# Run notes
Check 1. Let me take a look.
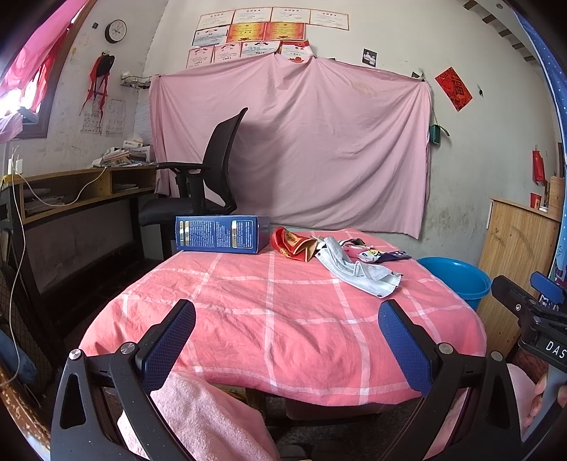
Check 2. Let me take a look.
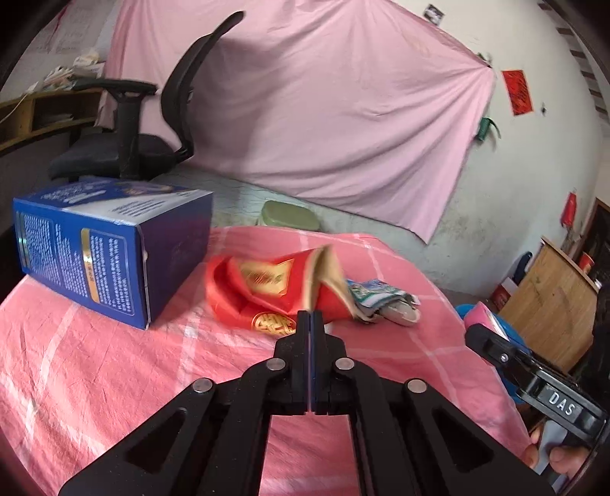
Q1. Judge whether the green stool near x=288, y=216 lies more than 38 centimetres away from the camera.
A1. yes

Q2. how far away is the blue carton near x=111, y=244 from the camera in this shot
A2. In this image, the depth of the blue carton near x=111, y=244 is roughly 9.8 centimetres.

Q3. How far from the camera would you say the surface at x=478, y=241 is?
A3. The distance from the camera to the surface at x=478, y=241 is 130.5 centimetres.

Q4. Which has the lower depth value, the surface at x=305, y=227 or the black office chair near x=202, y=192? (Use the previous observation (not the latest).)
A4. For the surface at x=305, y=227 versus the black office chair near x=202, y=192, closer to the camera is the black office chair near x=202, y=192.

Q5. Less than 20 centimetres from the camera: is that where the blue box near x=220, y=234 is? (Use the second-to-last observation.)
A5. no

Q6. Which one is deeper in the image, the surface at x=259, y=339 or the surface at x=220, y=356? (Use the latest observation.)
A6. Measured from the camera, the farther of the surface at x=220, y=356 and the surface at x=259, y=339 is the surface at x=259, y=339.

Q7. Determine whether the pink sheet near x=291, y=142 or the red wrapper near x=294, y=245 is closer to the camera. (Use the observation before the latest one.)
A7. Of the pink sheet near x=291, y=142 and the red wrapper near x=294, y=245, the one in front from the camera's view is the red wrapper.

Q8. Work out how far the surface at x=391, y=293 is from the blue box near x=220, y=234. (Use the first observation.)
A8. The estimated distance from the blue box near x=220, y=234 to the surface at x=391, y=293 is 32.9 centimetres.

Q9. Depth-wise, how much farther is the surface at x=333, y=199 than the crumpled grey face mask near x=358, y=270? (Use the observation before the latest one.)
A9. Along the optical axis, the surface at x=333, y=199 is offset behind the crumpled grey face mask near x=358, y=270 by 95.0 centimetres.

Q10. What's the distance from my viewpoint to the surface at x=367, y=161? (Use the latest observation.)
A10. The camera depth at the surface at x=367, y=161 is 93.8 centimetres.

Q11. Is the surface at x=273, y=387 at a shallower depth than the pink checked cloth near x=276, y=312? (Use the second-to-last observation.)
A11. yes

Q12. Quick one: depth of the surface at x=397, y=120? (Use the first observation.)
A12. Measured from the camera, the surface at x=397, y=120 is 110.3 centimetres away.

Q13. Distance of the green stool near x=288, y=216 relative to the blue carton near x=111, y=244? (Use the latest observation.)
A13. The distance separating the blue carton near x=111, y=244 and the green stool near x=288, y=216 is roughly 82.1 centimetres.

